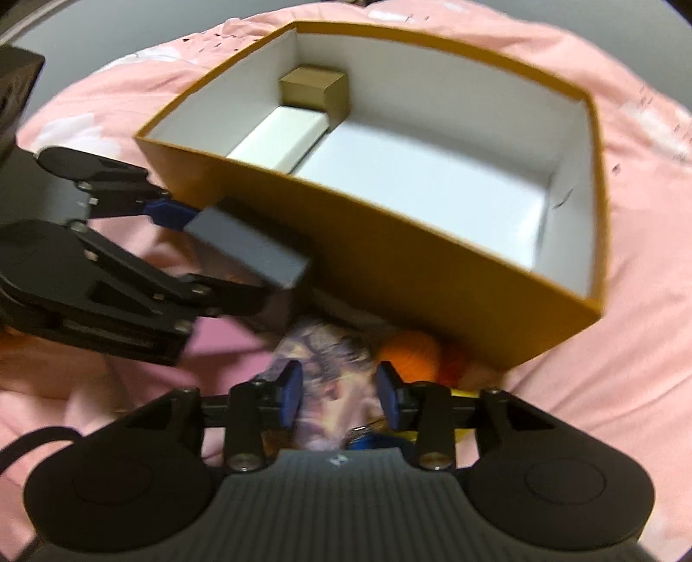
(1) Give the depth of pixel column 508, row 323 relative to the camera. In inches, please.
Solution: 5.7 inches.
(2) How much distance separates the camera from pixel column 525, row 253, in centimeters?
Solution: 23.6 centimeters.
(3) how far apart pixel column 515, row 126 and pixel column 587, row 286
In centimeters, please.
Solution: 20.1 centimeters.
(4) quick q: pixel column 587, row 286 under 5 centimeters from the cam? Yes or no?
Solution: No.
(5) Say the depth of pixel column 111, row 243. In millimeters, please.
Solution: 110 millimeters.
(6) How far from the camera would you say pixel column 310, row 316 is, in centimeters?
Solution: 20.5 centimeters.
